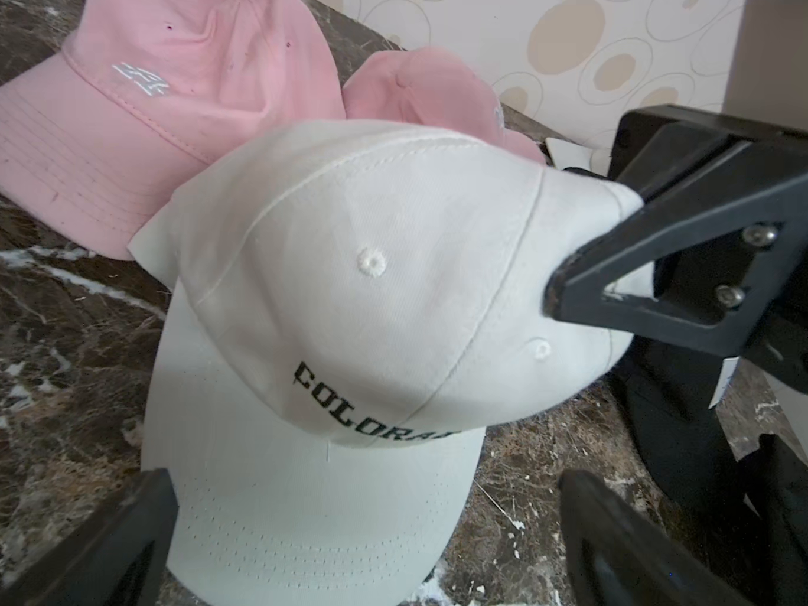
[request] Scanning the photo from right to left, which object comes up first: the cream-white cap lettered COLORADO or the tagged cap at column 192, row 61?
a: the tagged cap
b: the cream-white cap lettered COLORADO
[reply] b
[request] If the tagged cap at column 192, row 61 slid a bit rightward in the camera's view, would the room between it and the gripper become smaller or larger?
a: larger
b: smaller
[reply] b
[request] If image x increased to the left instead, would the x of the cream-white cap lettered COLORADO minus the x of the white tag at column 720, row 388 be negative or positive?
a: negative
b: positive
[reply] b
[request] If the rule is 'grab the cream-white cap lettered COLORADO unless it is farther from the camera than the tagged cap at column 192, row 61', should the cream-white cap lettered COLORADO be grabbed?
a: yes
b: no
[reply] a
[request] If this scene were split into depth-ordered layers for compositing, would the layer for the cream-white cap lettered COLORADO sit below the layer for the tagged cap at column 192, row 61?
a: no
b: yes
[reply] a
